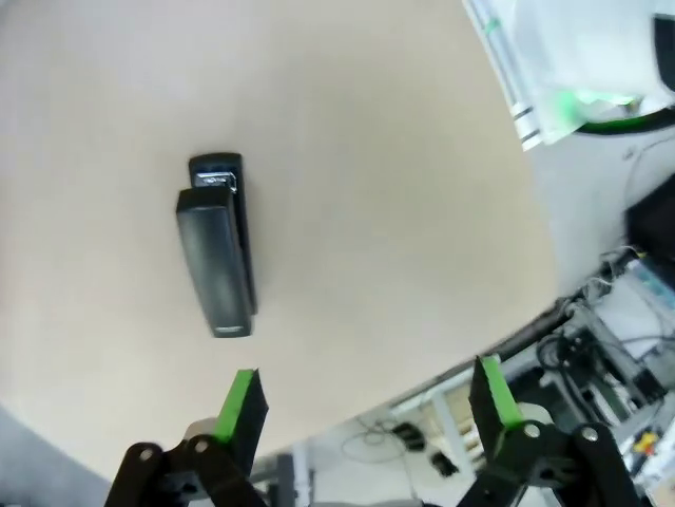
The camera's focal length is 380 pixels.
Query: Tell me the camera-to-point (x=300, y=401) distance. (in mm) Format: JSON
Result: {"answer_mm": 349}
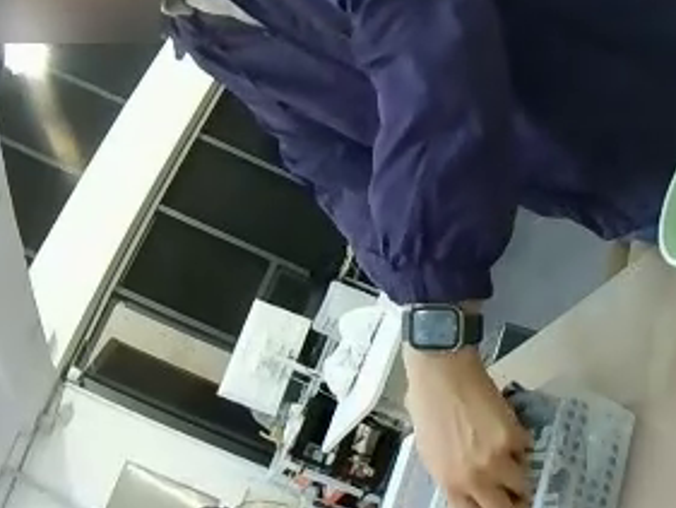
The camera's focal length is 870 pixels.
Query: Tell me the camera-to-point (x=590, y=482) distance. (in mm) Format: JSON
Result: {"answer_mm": 653}
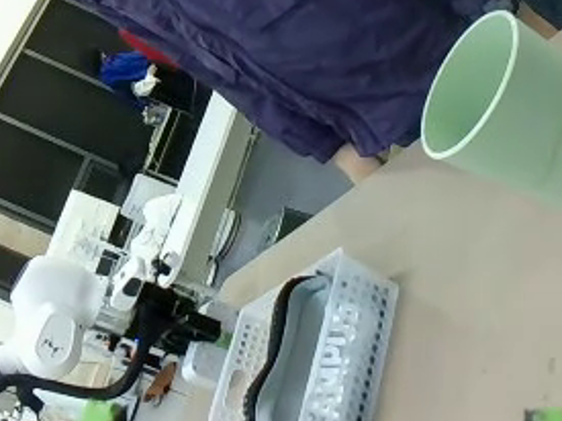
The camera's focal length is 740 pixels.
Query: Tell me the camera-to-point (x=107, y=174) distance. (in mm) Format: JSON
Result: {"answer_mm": 5675}
